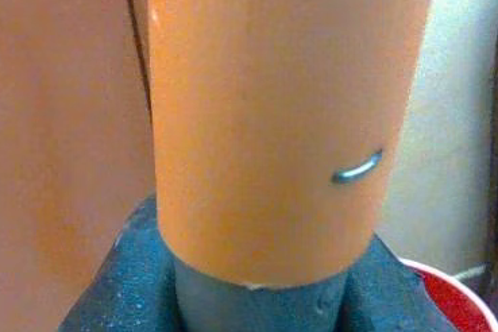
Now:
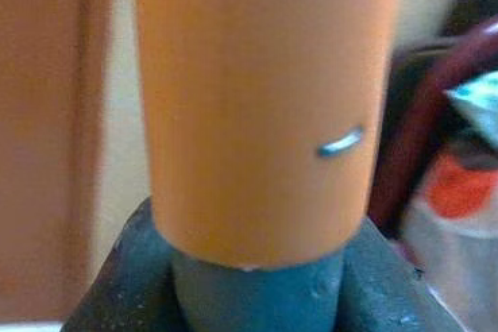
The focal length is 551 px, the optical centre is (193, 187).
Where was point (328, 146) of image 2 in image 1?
moved
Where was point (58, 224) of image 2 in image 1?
hidden
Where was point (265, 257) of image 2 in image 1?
moved
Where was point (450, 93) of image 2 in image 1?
out of view
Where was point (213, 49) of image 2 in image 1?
moved
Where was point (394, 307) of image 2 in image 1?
on the gripper
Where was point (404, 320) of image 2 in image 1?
on the gripper
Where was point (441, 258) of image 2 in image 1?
out of view
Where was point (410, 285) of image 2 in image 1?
on the gripper
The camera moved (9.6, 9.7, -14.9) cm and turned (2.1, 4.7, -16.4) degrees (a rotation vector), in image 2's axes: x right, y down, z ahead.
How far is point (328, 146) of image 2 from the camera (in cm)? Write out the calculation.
Same point in image 1: it moved, so can't triangulate
Depth ≈ 5.8 cm
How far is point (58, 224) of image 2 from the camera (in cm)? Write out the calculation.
Same point in image 1: hidden, so can't triangulate
Depth ≈ 94.7 cm
